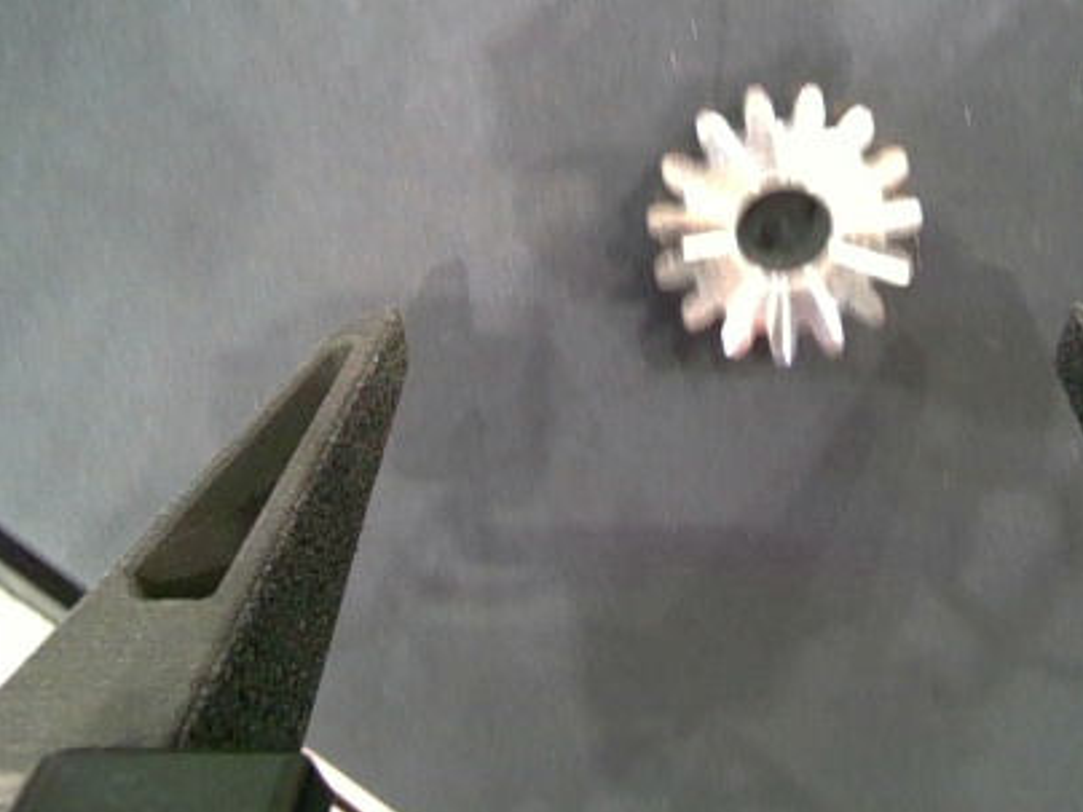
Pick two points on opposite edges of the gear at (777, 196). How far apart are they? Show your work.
True size ≈ 3.8 cm
Opposite edges: (753, 87), (807, 330)
Size in pixels = √((807 - 753)² + (330 - 87)²) = 249 px
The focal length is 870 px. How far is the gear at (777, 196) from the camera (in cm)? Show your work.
Distance = focal length × true size / size in pixels = 870 × 3.8 / 249 = 13.3 cm
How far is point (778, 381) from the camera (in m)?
0.169
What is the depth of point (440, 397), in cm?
17.5
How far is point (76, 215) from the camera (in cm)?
16.6
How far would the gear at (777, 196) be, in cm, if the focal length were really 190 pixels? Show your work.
Distance = focal length × true size / size in pixels = 190 × 3.8 / 249 = 2.9 cm
